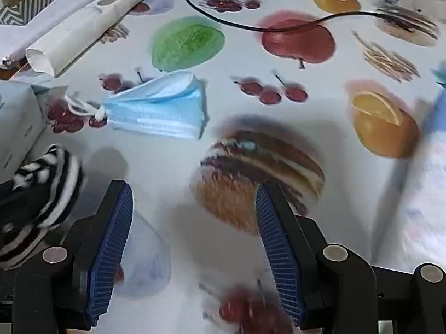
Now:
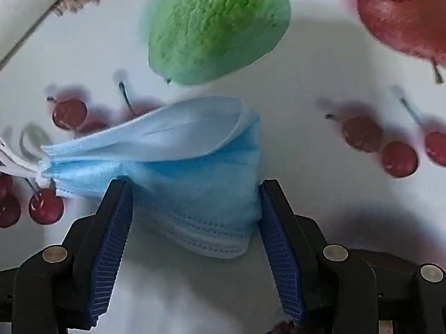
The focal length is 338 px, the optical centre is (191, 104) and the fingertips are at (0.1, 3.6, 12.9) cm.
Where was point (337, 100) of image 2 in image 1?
[241, 76]
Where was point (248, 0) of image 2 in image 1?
[203, 37]
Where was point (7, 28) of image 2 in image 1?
[76, 44]
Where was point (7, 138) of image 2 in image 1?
[76, 96]
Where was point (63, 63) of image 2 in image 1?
[107, 64]
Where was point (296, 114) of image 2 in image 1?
[220, 81]
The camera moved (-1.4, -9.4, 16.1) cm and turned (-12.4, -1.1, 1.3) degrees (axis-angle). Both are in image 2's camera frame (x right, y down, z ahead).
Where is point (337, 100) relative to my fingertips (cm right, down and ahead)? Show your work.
Same point in image 1: (241, 76)
Lens distortion: significant, but it mostly cancels in the depth
Corrected for the turn = (241, 76) rotated by (12.4, 1.1, -1.3) degrees = (248, -2)
Shift in y = -2 - 100 = -102 px
Pixels from centre = -2 - 104 = -106 px
Depth = (focal length · move down - pixels from centre · move ahead) / shift = (338 · (-9.4) - (-106) · 16.1) / (-102) = (-3177.2 - (-1706.6)) / (-102) = -1470.6 / (-102) = 14.4 cm
Right of the camera ≈ 6.7 cm
Down from the camera ≈ -0.2 cm
From the fingertips = (right, down, depth) - fingertips = (6.7, -0.2, 14.4) - (0.1, 3.6, 12.9) = (6.6, -3.8, 1.5) cm
Between the fingers? no
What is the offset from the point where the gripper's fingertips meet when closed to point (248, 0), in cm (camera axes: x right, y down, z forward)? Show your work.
Same point in image 1: (203, 37)
Lens distortion: small
Corrected for the turn = (203, 37) rotated by (12.4, 1.1, -1.3) degrees = (208, -44)
Shift in y = -44 - 0 = -44 px
Pixels from centre = -44 - 104 = -148 px
Depth = (focal length · move down - pixels from centre · move ahead) / shift = (338 · (-9.4) - (-148) · 16.1) / (-44) = (-3177.2 - (-2382.8)) / (-44) = -794.4 / (-44) = 18.1 cm
Right of the camera ≈ 3.3 cm
Down from the camera ≈ -5.9 cm
From the fingertips = (right, down, depth) - fingertips = (3.3, -5.9, 18.1) - (0.1, 3.6, 12.9) = (3.2, -9.5, 5.2) cm
Between the fingers? no
